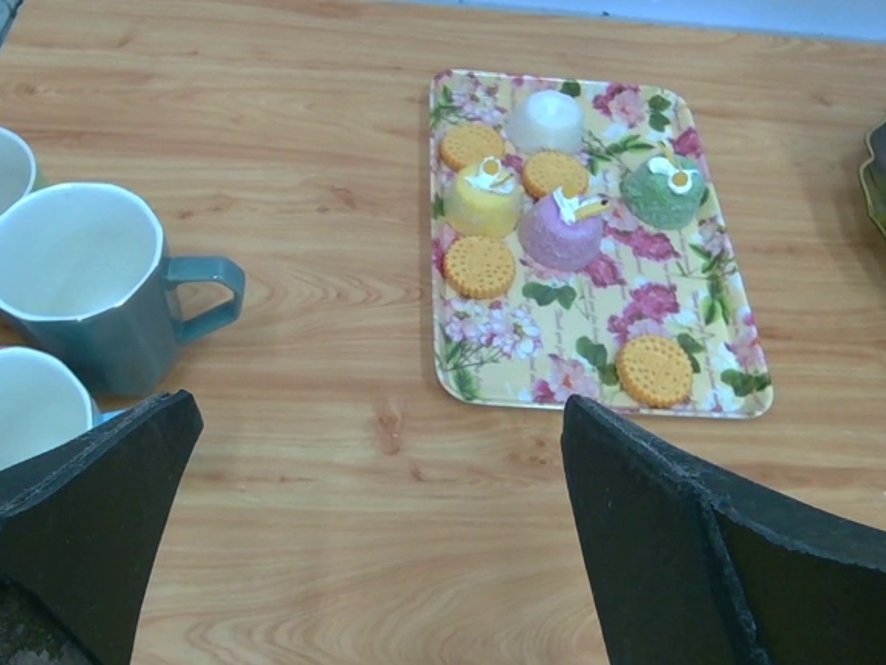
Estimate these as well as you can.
Query: Which sideways direction is toward the purple cake at column 561, row 226 for the gripper, left or right?
Result: right
Query: For avoiding the yellow cake at column 485, row 198, which lateral direction is correct for the gripper?
Result: left
Query: What is the camera-frame offset (left/right, up/down, forward/back) of the purple cake at column 561, row 226 relative to the floral tray at column 529, row 343? Use m. Count right and down and forward as positive.
Result: (0.024, -0.078, 0.012)
Query: With respect to the yellow cake at column 485, row 198, does the floral tray at column 529, row 343 appear down or up in the frame?
Result: down
Query: If the camera-carrying gripper advances 0.1 metres, do the fingertips travel past the point even with the yellow cake at column 485, row 198?
Result: No.
